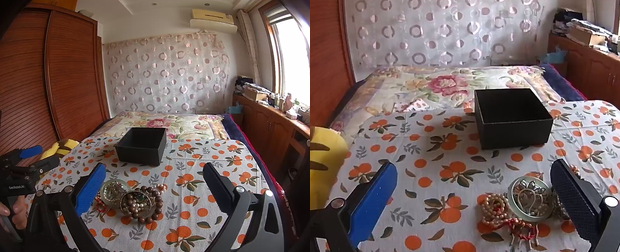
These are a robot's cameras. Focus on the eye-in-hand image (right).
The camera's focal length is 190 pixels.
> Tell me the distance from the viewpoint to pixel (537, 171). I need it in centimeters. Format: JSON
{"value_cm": 29.0}
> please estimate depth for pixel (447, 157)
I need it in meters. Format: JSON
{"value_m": 0.324}
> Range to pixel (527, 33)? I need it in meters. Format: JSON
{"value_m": 1.983}
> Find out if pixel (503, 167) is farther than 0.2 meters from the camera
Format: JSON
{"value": true}
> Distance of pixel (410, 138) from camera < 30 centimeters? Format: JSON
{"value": false}
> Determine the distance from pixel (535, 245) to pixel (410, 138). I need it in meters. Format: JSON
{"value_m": 0.287}
